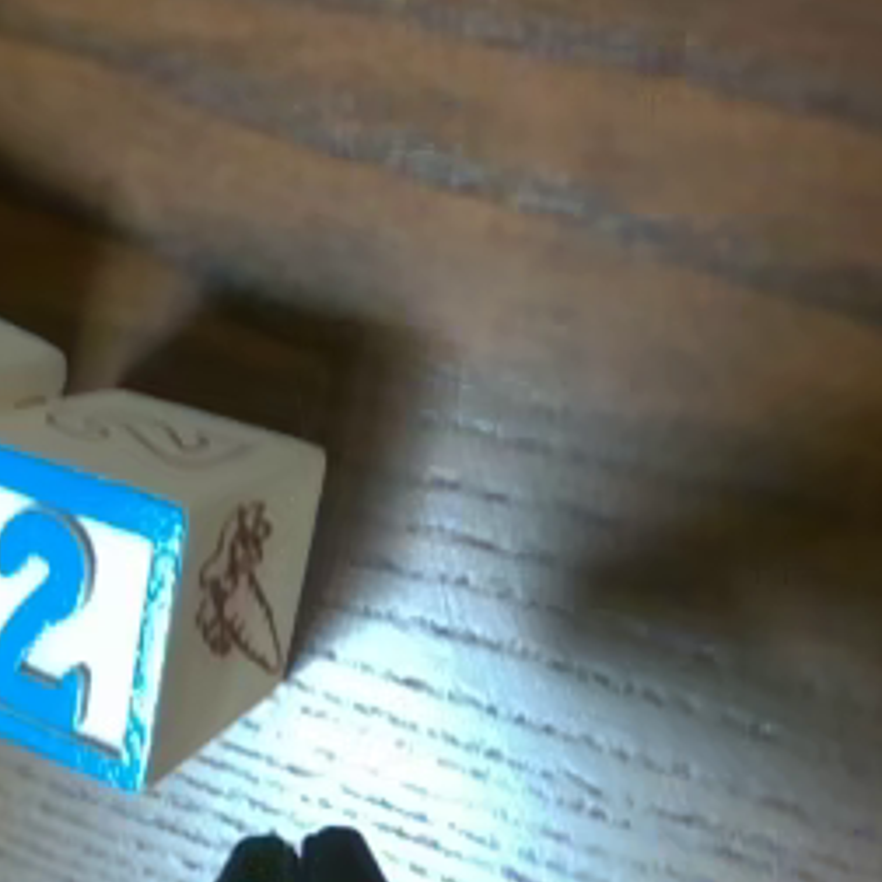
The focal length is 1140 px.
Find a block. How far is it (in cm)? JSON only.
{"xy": [120, 509], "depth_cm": 10.0}
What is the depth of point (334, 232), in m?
0.119
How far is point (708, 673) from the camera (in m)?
0.111
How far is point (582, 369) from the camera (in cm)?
11.0
